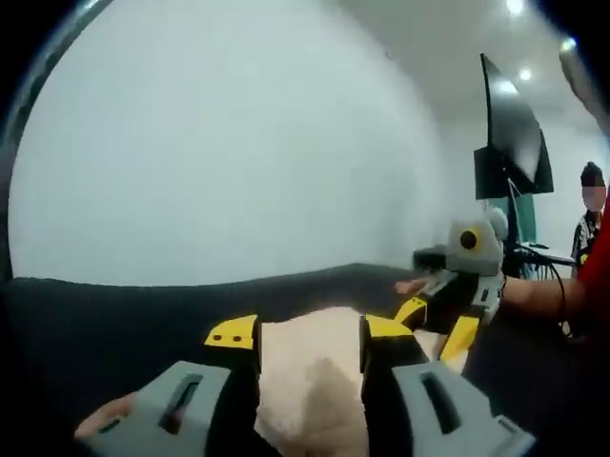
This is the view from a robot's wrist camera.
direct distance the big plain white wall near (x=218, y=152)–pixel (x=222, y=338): 44.2 cm
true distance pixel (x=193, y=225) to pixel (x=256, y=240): 16.7 cm
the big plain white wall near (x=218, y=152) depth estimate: 41.3 cm
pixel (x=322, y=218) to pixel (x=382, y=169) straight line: 39.6 cm
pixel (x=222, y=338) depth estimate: 7.4 cm
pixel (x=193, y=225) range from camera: 38.9 cm
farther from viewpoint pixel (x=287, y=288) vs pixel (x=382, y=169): pixel (x=382, y=169)
